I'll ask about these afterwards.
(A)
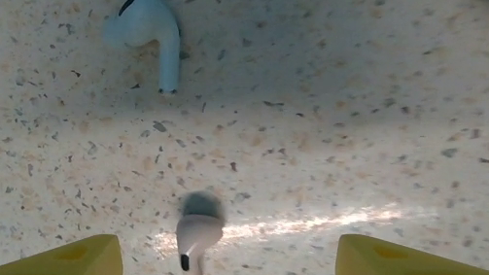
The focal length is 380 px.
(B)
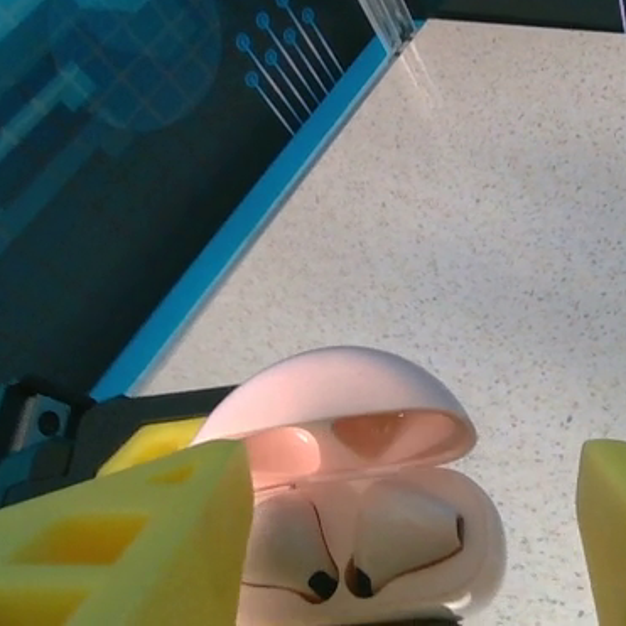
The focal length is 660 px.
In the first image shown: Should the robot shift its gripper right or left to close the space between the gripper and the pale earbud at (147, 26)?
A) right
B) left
B
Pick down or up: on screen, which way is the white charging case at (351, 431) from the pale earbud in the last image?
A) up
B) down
A
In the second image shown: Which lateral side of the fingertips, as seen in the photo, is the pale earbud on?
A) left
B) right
A
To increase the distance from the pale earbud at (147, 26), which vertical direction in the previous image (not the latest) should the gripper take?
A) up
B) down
B
